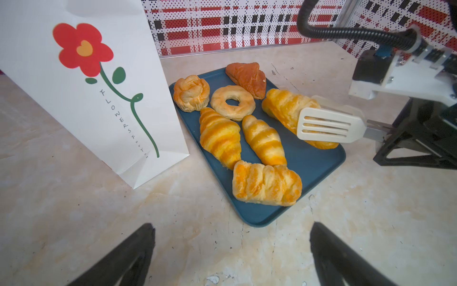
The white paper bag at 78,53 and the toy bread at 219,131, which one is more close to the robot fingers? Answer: the white paper bag
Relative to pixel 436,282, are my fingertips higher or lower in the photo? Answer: higher
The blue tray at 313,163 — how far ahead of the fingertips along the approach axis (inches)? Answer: around 8.4 inches
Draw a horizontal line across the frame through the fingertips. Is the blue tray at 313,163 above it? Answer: yes
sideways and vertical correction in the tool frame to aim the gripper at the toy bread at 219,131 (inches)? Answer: left: 0.7 inches, down: 1.2 inches
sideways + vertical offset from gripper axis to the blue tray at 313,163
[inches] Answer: right: 6.7 inches, down: 3.9 inches
